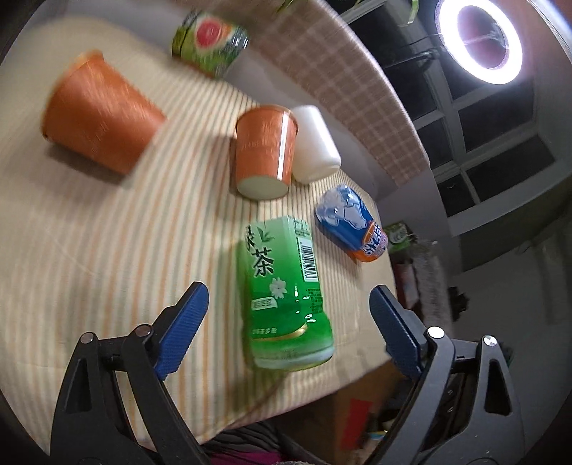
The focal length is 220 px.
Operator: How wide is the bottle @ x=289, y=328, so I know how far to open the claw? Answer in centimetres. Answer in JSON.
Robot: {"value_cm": 5.6}
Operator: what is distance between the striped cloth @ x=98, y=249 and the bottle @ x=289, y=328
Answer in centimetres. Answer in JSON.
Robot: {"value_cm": 14.1}
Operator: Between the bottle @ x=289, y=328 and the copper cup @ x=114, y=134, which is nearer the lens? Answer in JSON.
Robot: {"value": "copper cup"}
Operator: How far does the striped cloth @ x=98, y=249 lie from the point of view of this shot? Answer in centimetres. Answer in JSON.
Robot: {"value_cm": 10.6}
